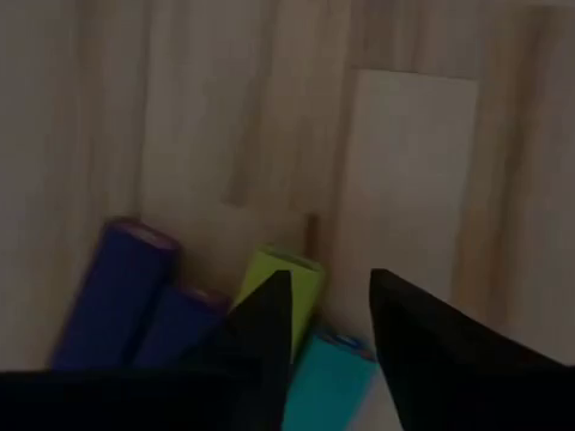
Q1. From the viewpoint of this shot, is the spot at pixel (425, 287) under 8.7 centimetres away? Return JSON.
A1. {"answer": false}

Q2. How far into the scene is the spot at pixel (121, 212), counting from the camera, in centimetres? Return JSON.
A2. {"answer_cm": 14.0}

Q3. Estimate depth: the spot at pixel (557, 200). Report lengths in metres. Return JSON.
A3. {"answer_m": 0.132}

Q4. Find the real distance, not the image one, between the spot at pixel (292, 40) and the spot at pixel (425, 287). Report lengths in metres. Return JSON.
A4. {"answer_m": 0.098}

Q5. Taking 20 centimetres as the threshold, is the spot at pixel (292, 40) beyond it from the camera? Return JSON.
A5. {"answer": false}

